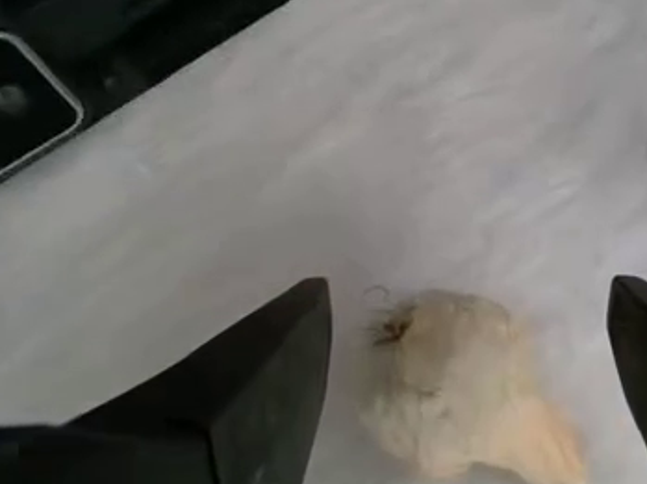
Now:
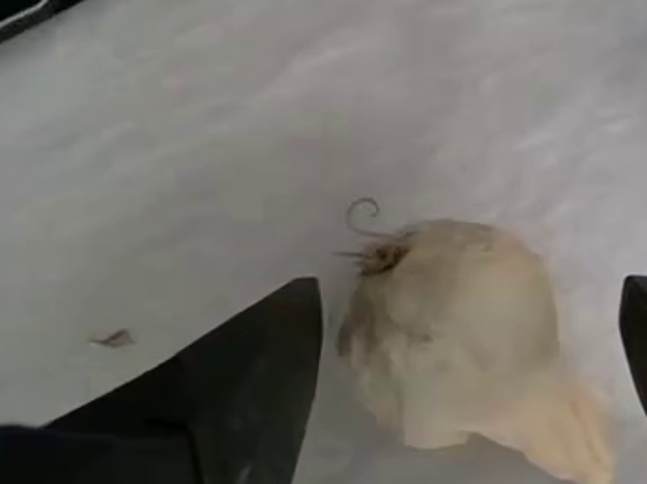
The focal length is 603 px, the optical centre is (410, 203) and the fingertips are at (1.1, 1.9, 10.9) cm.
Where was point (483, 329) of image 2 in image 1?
[474, 380]
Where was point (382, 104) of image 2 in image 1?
[369, 188]
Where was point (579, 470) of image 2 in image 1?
[558, 479]
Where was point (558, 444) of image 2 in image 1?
[540, 458]
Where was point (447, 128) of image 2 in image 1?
[426, 204]
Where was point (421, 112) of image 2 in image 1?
[403, 192]
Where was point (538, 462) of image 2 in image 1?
[525, 475]
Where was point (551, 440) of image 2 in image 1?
[534, 456]
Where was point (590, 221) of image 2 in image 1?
[552, 273]
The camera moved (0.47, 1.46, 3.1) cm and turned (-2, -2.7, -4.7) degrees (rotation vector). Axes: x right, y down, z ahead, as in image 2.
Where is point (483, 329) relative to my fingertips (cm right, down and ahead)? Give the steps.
In image 1: (474, 380)
Lens distortion: small
Without the rotation = (474, 380) rotated by (2, 2.7, 4.7) degrees = (488, 364)
Disparity in y = 364 - 329 = 35 px
Pixels from centre = 364 - 203 = 161 px
Depth = (focal length * move down - pixels from centre * move ahead) / disparity = (603 * 1.46 - 161 * 3.1) / 35 = (880.38 - 499.1) / 35 = 381.28 / 35 = 10.9 cm
Right of the camera = (x - centre x) * depth / focal length = (483 - 410) * 10.9 / 603 = 1.3 cm
Down from the camera = (y - centre y) * depth / focal length = (329 - 203) * 10.9 / 603 = 2.3 cm
From the fingertips = (right, down, depth) - fingertips = (1.3, 2.3, 10.9) - (1.1, 1.9, 10.9) = (0.2, 0.4, 0.0) cm
If I closed now, would that point be between the fingertips? yes
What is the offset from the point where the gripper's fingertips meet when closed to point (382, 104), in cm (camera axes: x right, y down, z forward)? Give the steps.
In image 1: (369, 188)
Lens distortion: small
Without the rotation = (369, 188) rotated by (2, 2.7, 4.7) degrees = (400, 165)
Disparity in y = 165 - 104 = 61 px
Pixels from centre = 165 - 203 = -38 px
Depth = (focal length * move down - pixels from centre * move ahead) / disparity = (603 * 1.46 - (-38) * 3.1) / 61 = (880.38 - (-117.8)) / 61 = 998.18 / 61 = 16.4 cm
Right of the camera = (x - centre x) * depth / focal length = (382 - 410) * 16.4 / 603 = -0.8 cm
Down from the camera = (y - centre y) * depth / focal length = (104 - 203) * 16.4 / 603 = -2.7 cm
From the fingertips = (right, down, depth) - fingertips = (-0.8, -2.7, 16.4) - (1.1, 1.9, 10.9) = (-1.9, -4.6, 5.5) cm
If I closed now, would that point be between the fingertips? no
